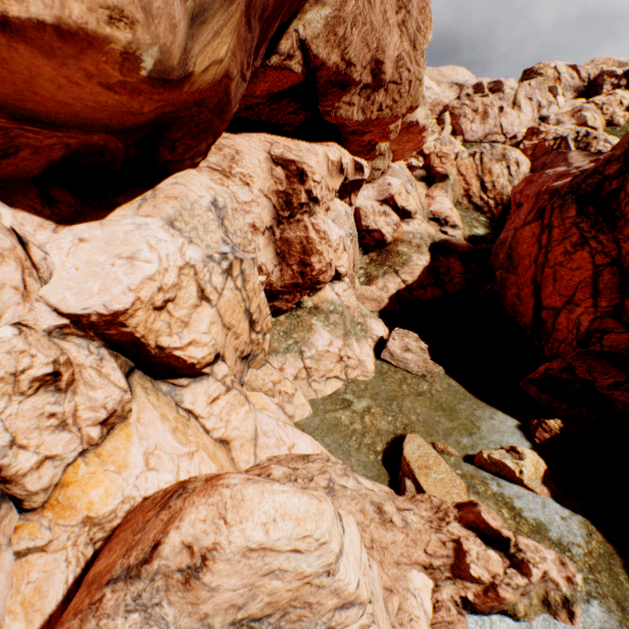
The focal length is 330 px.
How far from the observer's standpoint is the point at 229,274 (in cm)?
985

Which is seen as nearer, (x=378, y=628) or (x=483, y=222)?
(x=378, y=628)

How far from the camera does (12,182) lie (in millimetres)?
7549

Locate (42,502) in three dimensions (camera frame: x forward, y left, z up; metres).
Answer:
(6.41, 5.32, -3.69)

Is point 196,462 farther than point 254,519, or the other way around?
point 196,462

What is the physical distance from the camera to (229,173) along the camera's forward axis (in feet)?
39.4

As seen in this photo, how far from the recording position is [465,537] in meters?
8.98

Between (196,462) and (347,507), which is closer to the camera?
(196,462)

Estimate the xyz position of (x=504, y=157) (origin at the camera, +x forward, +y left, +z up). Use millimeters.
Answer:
(38550, -22520, 18502)

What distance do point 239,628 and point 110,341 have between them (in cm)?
605

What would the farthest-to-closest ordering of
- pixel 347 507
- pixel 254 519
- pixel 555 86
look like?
1. pixel 555 86
2. pixel 347 507
3. pixel 254 519

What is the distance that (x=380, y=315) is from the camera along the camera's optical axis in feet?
75.9

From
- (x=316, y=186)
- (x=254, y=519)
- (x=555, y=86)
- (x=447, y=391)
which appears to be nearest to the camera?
(x=254, y=519)

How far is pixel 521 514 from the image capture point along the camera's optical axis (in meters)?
11.0

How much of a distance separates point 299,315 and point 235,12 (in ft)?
39.3

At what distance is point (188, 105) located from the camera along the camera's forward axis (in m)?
8.56

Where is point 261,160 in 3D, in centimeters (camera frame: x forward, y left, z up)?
(1373, 220, 643)

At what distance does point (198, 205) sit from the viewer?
964 centimetres

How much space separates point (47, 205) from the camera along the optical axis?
7.88m

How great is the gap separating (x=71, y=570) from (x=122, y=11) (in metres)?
9.68

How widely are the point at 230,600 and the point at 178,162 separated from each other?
11.1m

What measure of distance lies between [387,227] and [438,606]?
2497cm

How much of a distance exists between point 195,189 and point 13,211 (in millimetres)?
4538
